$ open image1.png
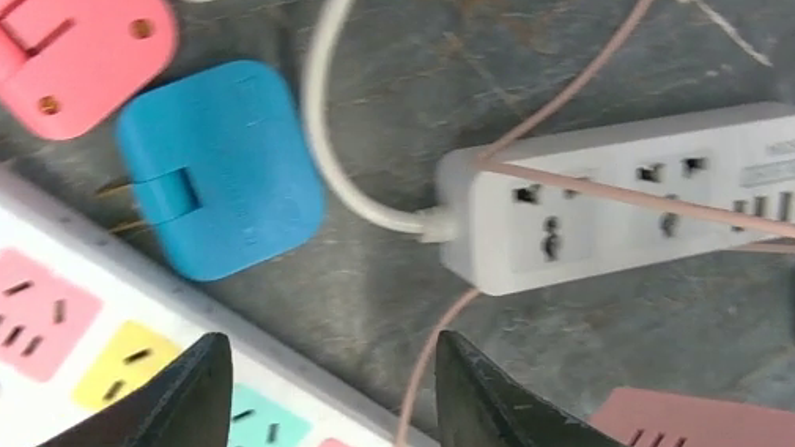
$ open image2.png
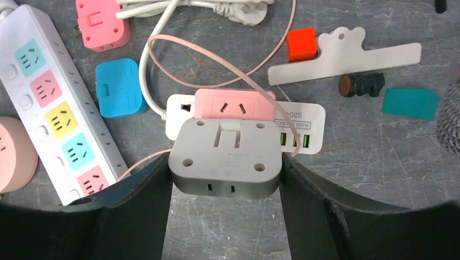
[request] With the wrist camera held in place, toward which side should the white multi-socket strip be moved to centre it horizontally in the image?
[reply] Right.
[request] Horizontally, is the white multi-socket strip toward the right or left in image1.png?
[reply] Right.
